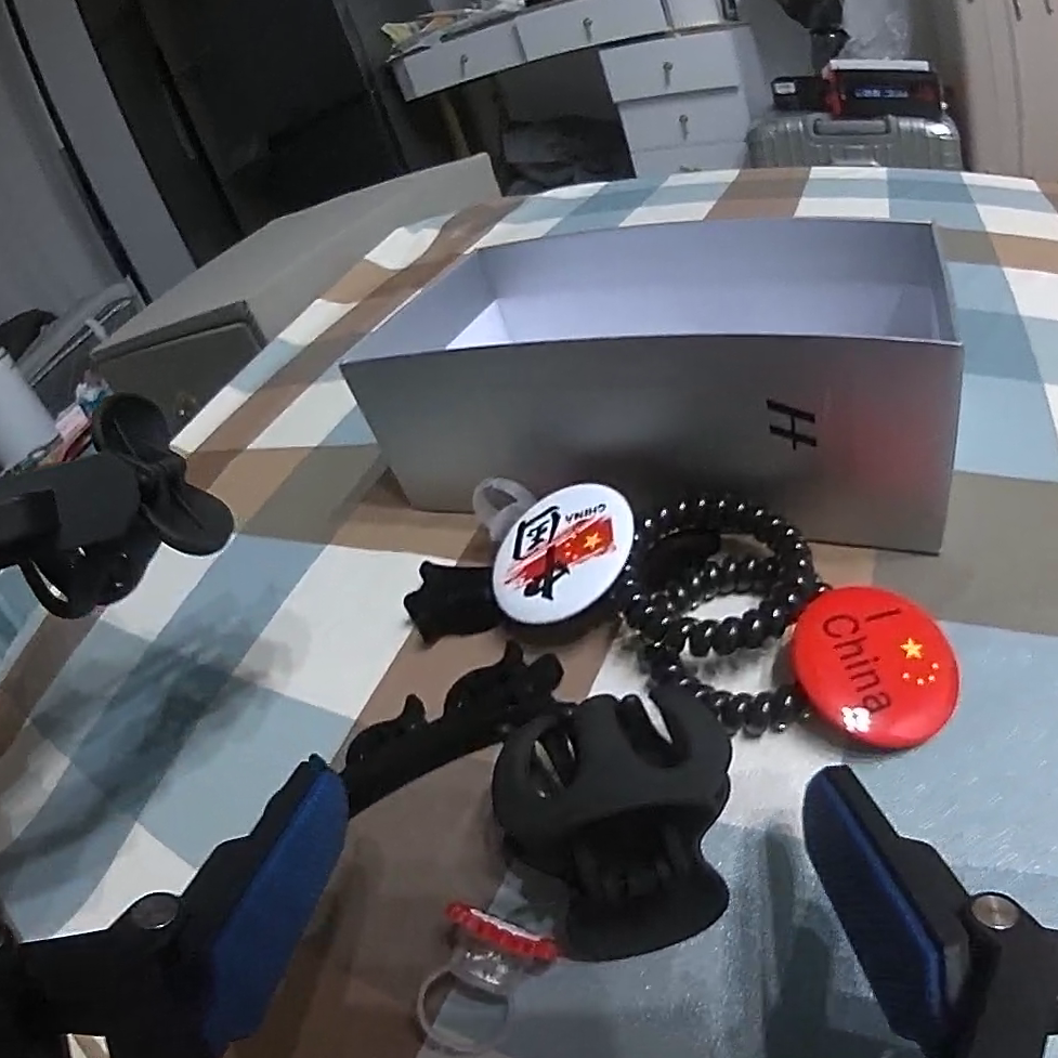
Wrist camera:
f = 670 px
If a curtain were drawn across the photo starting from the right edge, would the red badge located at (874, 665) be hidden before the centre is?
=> Yes.
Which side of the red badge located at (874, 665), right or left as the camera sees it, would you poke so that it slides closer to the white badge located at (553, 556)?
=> Right.
